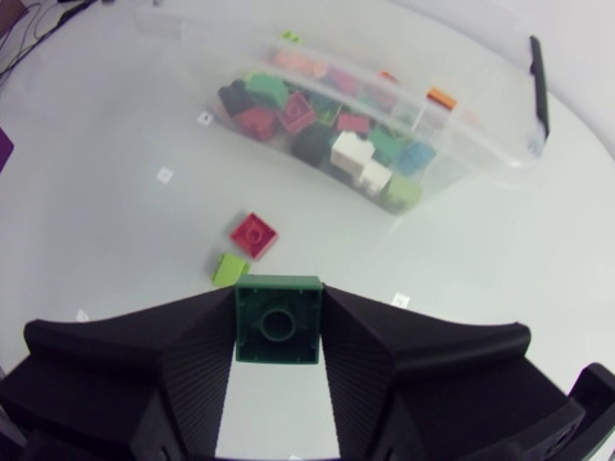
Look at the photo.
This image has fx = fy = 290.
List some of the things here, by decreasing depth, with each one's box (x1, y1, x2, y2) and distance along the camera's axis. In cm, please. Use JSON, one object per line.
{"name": "red toy block", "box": [231, 213, 278, 260], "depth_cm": 26.4}
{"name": "red toy block", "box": [233, 106, 275, 141], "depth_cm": 25.9}
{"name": "lime green toy block", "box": [211, 254, 251, 287], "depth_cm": 24.3}
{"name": "white toy block", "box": [354, 160, 392, 197], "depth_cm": 23.1}
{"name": "lime green toy block", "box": [381, 173, 422, 213], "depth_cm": 23.1}
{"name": "white toy block", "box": [331, 132, 375, 177], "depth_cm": 21.7}
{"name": "red toy block", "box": [277, 92, 316, 134], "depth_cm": 20.5}
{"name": "lime green toy block", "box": [246, 73, 288, 109], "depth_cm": 19.4}
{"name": "lime green toy block", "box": [368, 127, 402, 166], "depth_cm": 18.0}
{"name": "red toy block", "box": [337, 113, 370, 133], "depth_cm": 17.9}
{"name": "blue toy block", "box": [396, 143, 436, 177], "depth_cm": 17.0}
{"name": "clear plastic storage box", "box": [136, 0, 547, 213], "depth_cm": 11.7}
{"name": "lime green toy block", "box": [234, 275, 323, 365], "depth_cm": 9.4}

